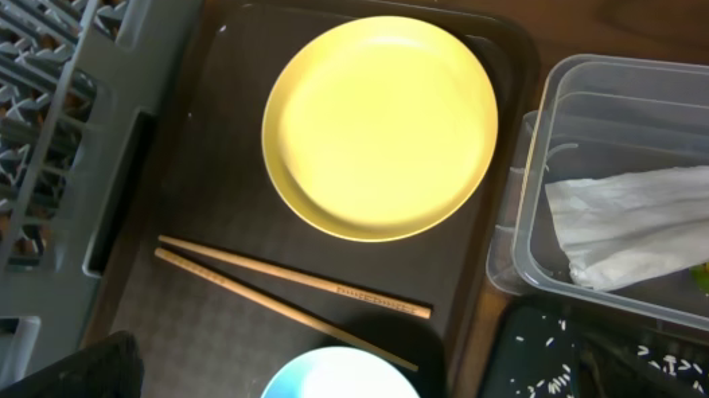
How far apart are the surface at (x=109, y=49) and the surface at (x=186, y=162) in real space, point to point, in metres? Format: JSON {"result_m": 0.107}
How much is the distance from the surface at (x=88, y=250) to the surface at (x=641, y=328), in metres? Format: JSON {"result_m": 0.428}
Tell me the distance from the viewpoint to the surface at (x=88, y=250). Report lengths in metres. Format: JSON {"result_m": 0.363}
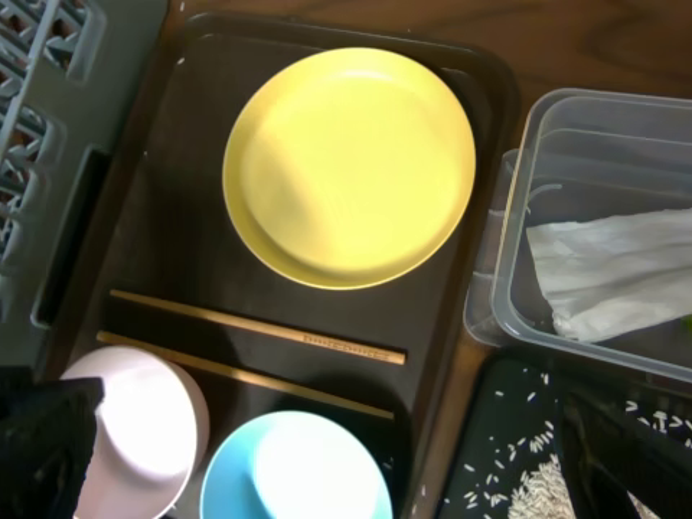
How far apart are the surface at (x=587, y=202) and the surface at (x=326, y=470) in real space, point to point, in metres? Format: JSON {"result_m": 0.256}
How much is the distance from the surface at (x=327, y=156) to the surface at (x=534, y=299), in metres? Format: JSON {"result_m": 0.182}
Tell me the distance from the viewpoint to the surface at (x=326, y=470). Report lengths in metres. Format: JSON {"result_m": 0.315}
